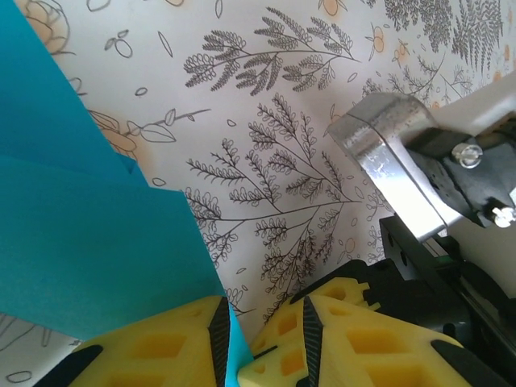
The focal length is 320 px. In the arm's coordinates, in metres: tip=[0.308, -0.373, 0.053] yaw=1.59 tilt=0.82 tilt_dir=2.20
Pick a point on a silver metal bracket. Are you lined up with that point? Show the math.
Silver metal bracket: at (387, 153)
Going straight down, the gripper lands at: (205, 282)
Offset right in the picture: about 0.020 m
Offset up in the picture: about 0.045 m
Picture right, in the arm's axes = (cos(yaw), sin(yaw)) = (cos(1.59), sin(1.59)) = (-0.019, 1.000)
Picture up, in the arm's axes = (-sin(yaw), cos(yaw)) = (-1.000, -0.019)
Move = offset right * picture right + offset up * picture up = 0.020 * (-0.019, 1.000) + 0.045 * (-1.000, -0.019) = (-0.045, 0.019) m
Goal = tip + move = (0.308, -0.373) + (-0.045, 0.019) = (0.263, -0.354) m
Distance to move = sqrt((-0.045)^2 + 0.019^2) = 0.049 m
Lined up (within 0.02 m)? 0.049 >= 0.02, so no
